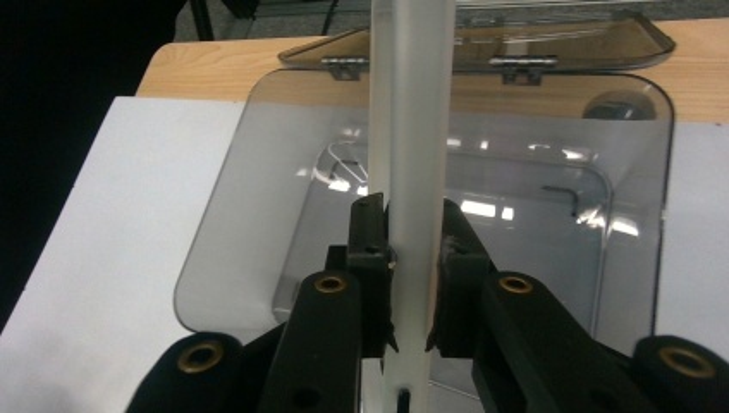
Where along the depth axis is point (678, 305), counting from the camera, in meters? Seen from the camera, point (678, 305) lies at a depth of 0.214 meters.
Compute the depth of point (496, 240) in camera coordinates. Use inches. In camera coordinates, point (496, 240) has a depth of 10.3 inches.
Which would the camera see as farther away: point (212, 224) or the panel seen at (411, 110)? For point (212, 224) versus the panel seen at (411, 110), the deeper object is point (212, 224).
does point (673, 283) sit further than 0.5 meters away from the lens No.
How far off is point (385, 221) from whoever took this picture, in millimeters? Point (385, 221) sits 94 millimeters from the camera.
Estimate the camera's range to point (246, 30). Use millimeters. The camera sees point (246, 30) at a depth of 1431 millimeters.
